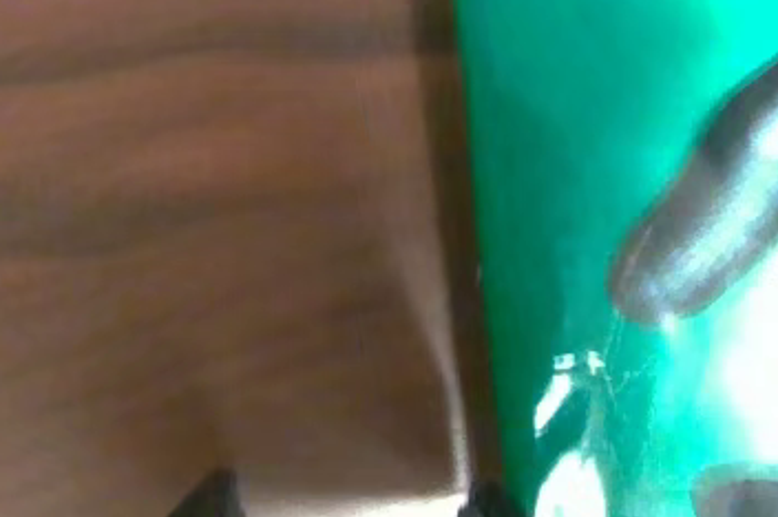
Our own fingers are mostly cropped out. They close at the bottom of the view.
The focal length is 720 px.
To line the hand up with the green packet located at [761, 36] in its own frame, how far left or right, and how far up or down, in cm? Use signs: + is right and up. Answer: +4.8, +5.9
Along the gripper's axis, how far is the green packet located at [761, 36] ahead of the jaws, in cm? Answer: 1.7
